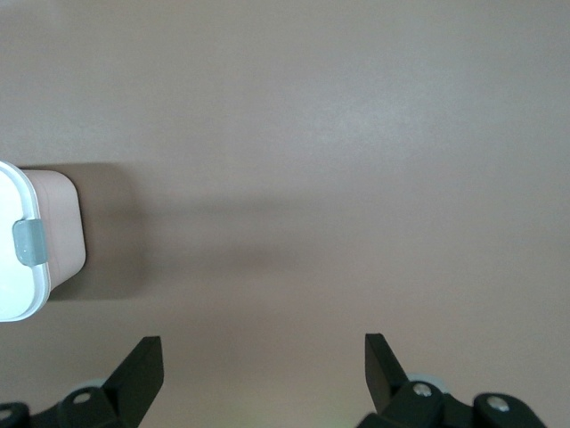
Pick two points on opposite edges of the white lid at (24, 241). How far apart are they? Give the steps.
True size ≈ 21.0 cm
Opposite edges: (24, 176), (24, 317)
Size in the image = 317 − 176 = 141 px
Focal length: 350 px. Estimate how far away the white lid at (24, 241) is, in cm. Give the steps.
Distance from the camera = focal length × true size ÷ size in the image = 350 × 21.0 ÷ 141 = 52.1 cm
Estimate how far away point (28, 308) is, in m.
0.499
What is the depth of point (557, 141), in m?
0.556
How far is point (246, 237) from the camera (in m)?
0.618
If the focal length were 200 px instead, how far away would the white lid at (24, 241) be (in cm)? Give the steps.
Distance from the camera = focal length × true size ÷ size in the image = 200 × 21.0 ÷ 141 = 29.8 cm
